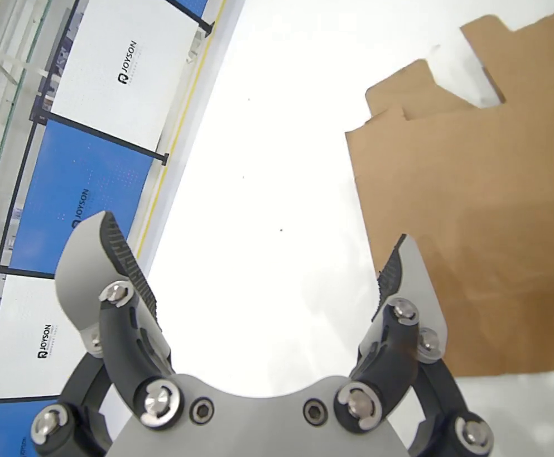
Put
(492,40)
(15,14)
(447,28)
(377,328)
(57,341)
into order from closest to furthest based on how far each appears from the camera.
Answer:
(377,328), (492,40), (447,28), (57,341), (15,14)

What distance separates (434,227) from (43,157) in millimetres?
2603

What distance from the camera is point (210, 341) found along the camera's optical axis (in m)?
0.269

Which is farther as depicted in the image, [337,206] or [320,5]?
[320,5]

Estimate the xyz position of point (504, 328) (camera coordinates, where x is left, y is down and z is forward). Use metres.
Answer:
(-0.096, 0.042, 0.113)

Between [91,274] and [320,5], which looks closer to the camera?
[91,274]

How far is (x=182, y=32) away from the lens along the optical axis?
2.271 metres

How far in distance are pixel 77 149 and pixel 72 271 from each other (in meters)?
2.515

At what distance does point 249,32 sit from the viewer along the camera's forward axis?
14.92 inches

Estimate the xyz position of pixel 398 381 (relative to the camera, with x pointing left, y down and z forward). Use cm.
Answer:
(-3.2, 4.0, 7.0)

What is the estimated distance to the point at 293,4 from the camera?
308 millimetres

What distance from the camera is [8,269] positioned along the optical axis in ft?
5.976

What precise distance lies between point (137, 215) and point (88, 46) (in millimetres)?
1406

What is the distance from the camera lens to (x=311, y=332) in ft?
0.613

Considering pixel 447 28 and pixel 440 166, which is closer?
pixel 440 166

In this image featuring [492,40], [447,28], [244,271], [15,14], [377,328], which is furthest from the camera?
[15,14]

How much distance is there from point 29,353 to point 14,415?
514 millimetres

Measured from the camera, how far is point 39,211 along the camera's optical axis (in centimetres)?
188.6

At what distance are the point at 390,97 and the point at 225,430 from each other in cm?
19.8

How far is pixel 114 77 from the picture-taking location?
2.047m

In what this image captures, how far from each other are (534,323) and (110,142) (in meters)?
2.612

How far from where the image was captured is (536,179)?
11.6cm

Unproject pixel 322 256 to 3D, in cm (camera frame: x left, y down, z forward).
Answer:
(-3.3, 2.0, 19.5)
